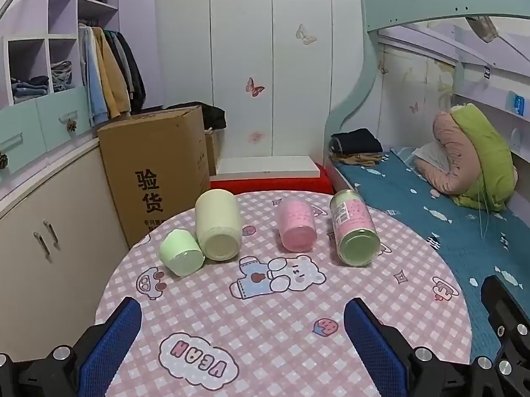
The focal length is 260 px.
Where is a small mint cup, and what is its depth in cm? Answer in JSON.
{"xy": [181, 257], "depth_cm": 34.8}
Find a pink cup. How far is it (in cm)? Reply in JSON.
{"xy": [296, 226], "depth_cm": 37.6}
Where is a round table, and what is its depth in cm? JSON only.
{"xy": [429, 334], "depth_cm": 24.3}
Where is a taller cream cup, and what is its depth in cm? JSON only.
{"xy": [220, 226], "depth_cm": 36.3}
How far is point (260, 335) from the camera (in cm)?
28.2
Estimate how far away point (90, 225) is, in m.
0.979
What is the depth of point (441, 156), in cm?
117.0
